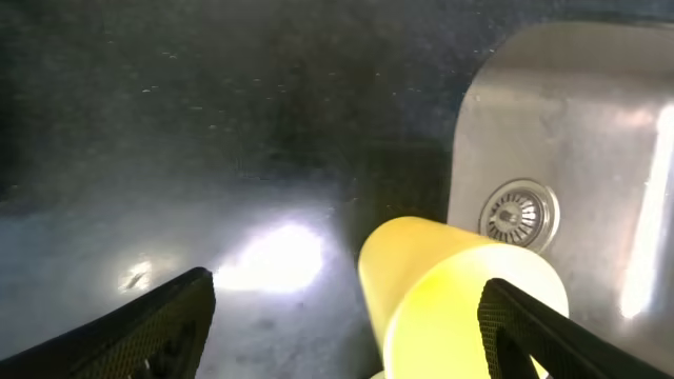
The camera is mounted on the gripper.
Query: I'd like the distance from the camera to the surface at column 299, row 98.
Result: 185 mm
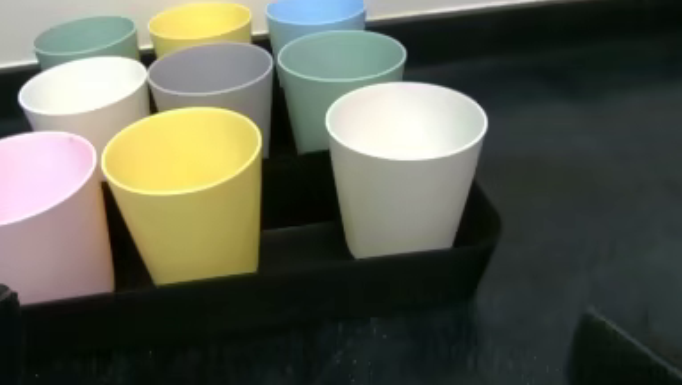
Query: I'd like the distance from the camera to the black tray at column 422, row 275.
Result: 289 mm
